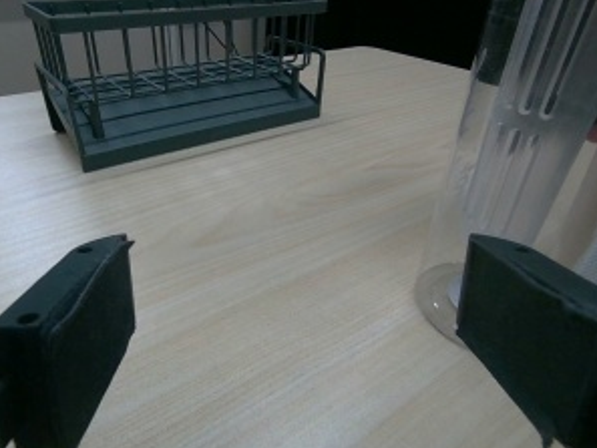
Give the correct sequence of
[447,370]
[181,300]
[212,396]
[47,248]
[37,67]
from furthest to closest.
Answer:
[37,67]
[47,248]
[181,300]
[447,370]
[212,396]

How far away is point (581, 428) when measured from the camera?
0.232 feet

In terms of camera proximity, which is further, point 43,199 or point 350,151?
point 350,151

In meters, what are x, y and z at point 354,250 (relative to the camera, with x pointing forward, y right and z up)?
(0.256, 0.032, -0.015)

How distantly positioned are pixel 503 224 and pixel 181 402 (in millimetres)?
138

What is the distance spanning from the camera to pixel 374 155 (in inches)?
14.53

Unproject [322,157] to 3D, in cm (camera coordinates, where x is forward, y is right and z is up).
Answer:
(35.9, 1.9, 5.4)

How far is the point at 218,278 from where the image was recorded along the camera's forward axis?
22.4 cm

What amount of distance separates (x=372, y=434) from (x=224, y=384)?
59 mm

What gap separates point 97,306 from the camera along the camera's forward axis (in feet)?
0.26

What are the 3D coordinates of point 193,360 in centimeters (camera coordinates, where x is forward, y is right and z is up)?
(17.9, -4.4, -5.7)

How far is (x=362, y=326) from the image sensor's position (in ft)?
0.67

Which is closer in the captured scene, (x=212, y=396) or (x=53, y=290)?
(x=53, y=290)

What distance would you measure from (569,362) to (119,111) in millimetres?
357

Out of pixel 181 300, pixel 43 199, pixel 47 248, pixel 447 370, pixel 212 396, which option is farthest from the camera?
pixel 43 199

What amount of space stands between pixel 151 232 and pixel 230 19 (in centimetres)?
19.7

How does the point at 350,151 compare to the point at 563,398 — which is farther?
the point at 350,151

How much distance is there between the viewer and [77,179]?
0.30m

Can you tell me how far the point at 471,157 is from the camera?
6.67 inches

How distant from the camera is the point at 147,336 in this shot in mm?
187

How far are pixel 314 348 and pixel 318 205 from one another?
0.405ft

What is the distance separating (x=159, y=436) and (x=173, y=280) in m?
0.09

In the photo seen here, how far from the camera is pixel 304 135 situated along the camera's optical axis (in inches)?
15.67
